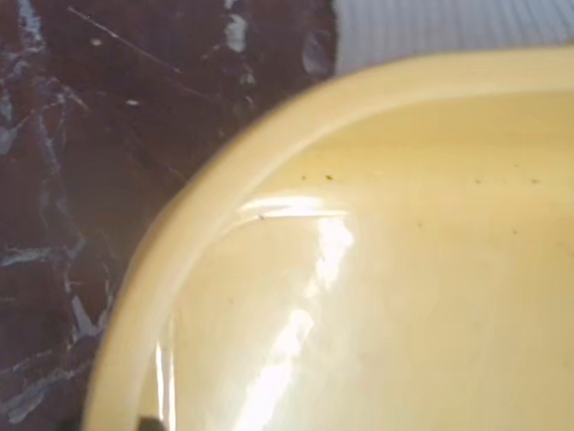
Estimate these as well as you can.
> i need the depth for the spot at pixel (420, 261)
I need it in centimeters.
14.9
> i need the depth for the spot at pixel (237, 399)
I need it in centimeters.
13.8
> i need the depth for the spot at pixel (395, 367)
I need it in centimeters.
15.0
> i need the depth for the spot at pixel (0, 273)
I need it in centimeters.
14.7
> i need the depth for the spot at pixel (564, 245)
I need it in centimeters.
15.9
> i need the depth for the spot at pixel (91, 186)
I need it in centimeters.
15.1
